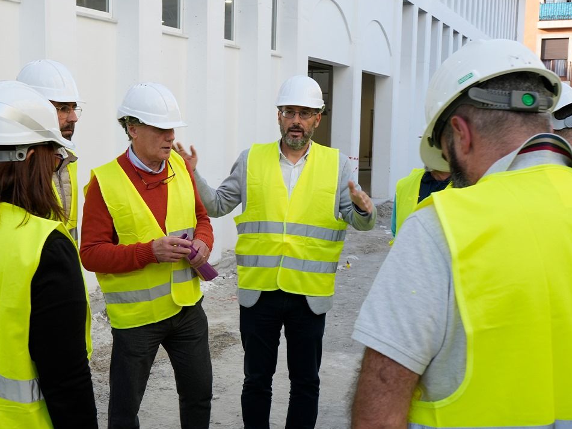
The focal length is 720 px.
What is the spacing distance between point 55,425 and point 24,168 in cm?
86

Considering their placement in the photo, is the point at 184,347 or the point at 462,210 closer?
the point at 462,210

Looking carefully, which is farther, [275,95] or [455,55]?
[275,95]

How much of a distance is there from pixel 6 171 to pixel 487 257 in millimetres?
1571

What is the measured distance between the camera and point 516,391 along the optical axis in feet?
5.52

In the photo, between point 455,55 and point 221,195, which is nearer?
point 455,55

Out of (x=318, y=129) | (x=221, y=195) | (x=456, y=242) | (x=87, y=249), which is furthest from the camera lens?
(x=318, y=129)

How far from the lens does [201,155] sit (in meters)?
9.53

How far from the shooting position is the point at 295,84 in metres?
4.71

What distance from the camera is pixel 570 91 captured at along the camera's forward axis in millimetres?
5453

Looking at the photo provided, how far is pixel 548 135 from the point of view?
1.89m

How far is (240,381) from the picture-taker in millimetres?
5902

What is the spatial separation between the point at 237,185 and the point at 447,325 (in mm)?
3132

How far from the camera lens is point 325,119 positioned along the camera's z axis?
1971cm

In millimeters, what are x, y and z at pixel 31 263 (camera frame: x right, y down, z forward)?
(-770, 147, 2109)

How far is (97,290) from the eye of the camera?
7571 mm

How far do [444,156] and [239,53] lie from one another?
29.9ft

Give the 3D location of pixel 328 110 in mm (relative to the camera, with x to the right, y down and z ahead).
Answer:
(1107, -2785, 19455)

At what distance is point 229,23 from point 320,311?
7.38 m

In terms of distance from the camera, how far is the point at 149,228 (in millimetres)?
3982

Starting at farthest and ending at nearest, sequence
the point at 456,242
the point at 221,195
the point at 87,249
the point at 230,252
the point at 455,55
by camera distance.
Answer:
the point at 230,252, the point at 221,195, the point at 87,249, the point at 455,55, the point at 456,242

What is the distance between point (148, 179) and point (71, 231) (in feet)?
2.69

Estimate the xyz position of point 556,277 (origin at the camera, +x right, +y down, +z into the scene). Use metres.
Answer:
(0.61, 0.14, 1.69)
